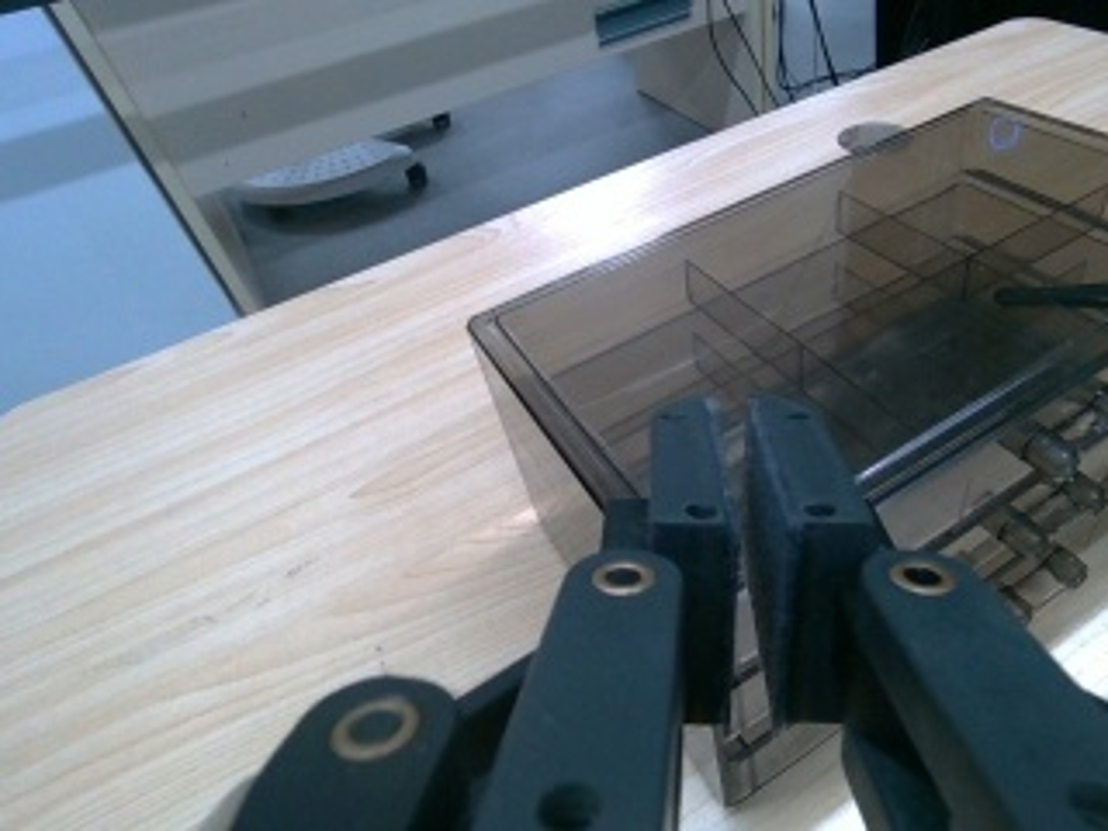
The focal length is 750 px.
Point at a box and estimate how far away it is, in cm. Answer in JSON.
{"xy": [1092, 354], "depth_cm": 19.1}
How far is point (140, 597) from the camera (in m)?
0.30
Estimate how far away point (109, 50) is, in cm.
105.3
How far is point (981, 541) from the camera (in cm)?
20.9
